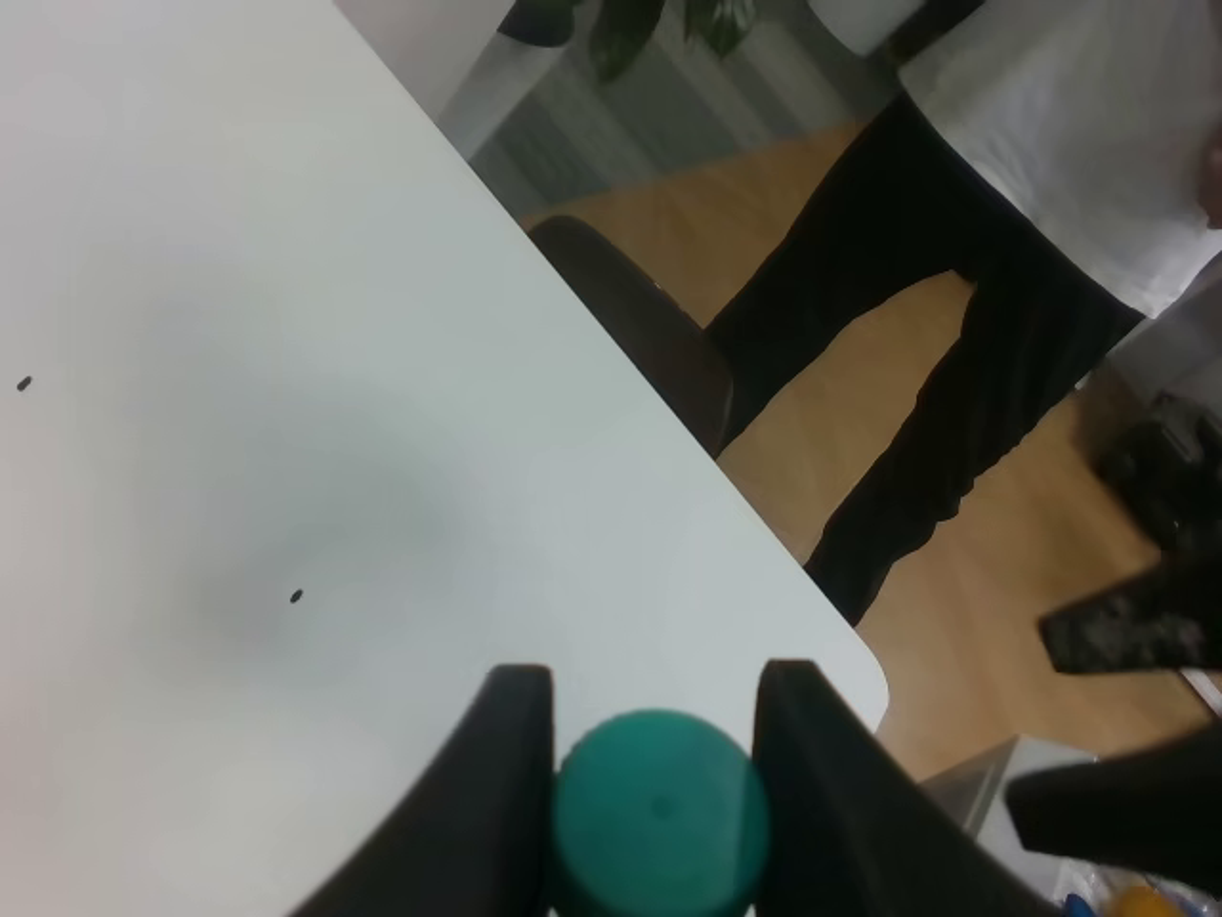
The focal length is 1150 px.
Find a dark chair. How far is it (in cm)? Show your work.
Position in the image: (642, 335)
Opposite edges: (559, 216), (727, 419)
Size in the image = √((727 - 559)² + (419 - 216)²) = 264 px
Physical size ≈ 27.9 cm
Depth = focal length · physical size / size in the image = 1150 · 27.9 / 264 = 121.5 cm
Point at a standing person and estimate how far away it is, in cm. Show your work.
Position in the image: (993, 285)
Opposite edges: (859, 135), (1092, 367)
Size in the image = √((1092 - 859)² + (367 - 135)²) = 329 px
Physical size ≈ 34.3 cm
Depth = focal length · physical size / size in the image = 1150 · 34.3 / 329 = 119.9 cm
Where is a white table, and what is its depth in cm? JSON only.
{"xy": [231, 381], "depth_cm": 49.0}
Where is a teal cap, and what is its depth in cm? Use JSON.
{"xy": [661, 810], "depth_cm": 10.2}
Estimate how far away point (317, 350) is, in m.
0.534
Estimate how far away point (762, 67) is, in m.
3.429
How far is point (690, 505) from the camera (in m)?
0.661
